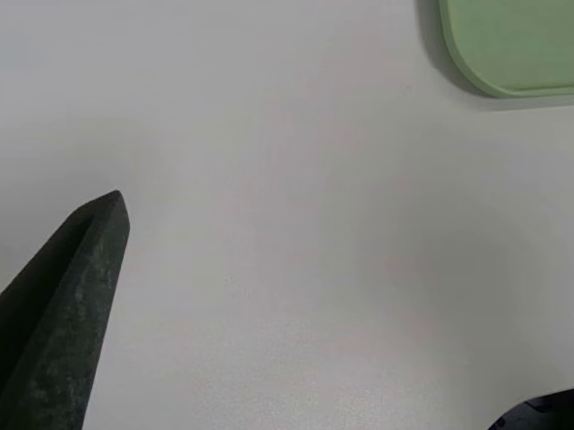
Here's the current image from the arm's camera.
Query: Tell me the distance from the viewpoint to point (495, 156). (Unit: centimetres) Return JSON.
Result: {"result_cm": 29.8}
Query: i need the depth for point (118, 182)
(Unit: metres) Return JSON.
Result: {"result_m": 0.257}
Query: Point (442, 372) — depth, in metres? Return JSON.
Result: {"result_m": 0.281}
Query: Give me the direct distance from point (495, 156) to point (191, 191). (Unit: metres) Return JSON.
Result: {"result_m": 0.144}
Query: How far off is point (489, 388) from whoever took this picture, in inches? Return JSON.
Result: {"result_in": 11.2}
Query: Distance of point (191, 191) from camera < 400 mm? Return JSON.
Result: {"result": true}
